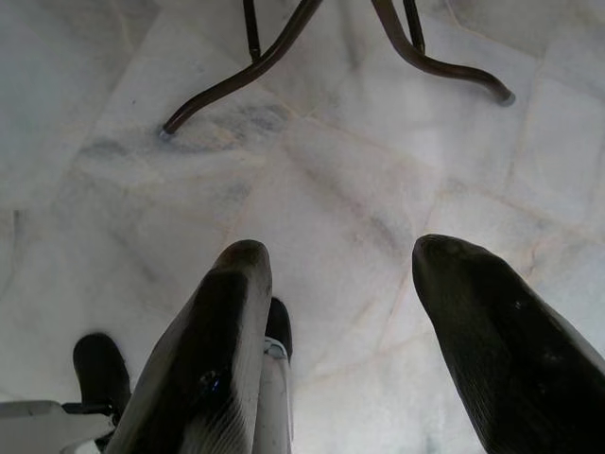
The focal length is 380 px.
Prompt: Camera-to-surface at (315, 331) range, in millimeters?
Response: Roughly 645 millimetres.

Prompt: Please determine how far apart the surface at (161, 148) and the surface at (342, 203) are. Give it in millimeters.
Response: Roughly 349 millimetres.

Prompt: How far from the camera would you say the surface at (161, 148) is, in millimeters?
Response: Roughly 701 millimetres.

